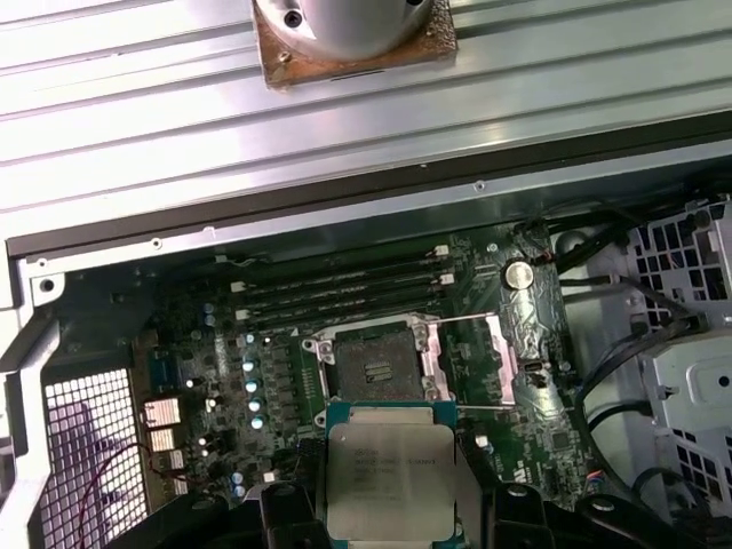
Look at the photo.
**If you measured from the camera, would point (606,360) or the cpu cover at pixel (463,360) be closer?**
point (606,360)

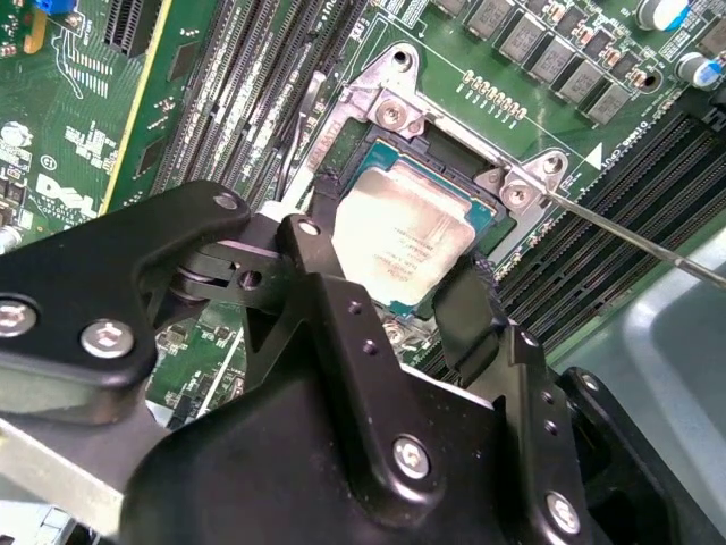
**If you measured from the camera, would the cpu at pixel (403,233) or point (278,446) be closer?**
point (278,446)

